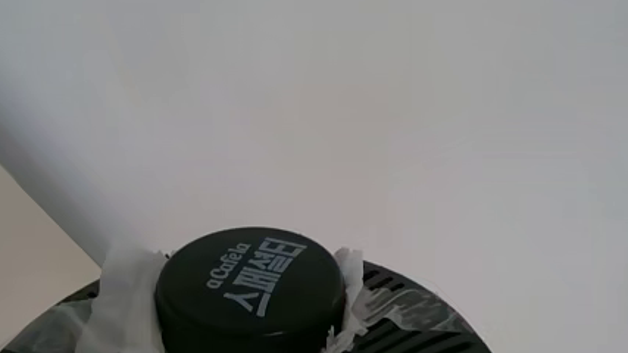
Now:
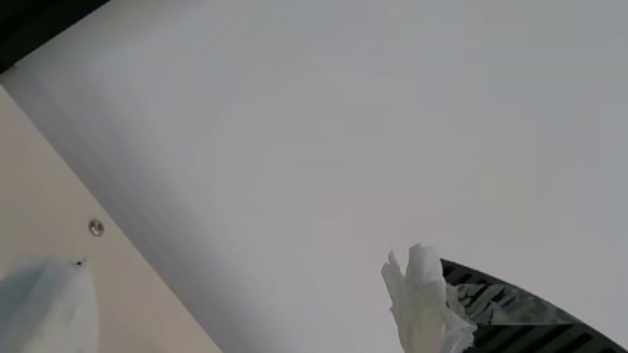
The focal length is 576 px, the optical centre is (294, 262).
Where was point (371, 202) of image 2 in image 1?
out of view
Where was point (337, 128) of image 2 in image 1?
out of view
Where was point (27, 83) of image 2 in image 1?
out of view
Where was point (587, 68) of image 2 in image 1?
out of view
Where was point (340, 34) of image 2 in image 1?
out of view
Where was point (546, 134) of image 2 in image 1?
out of view
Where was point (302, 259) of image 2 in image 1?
out of view
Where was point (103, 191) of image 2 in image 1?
out of view
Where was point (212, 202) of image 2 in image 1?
out of view
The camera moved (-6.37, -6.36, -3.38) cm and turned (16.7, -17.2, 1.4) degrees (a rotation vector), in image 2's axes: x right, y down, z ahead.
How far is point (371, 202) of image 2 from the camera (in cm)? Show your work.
In image 1: out of view, so can't triangulate
Estimated depth ≈ 45.8 cm
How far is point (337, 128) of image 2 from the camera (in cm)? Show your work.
In image 1: out of view, so can't triangulate
Estimated depth ≈ 42.5 cm
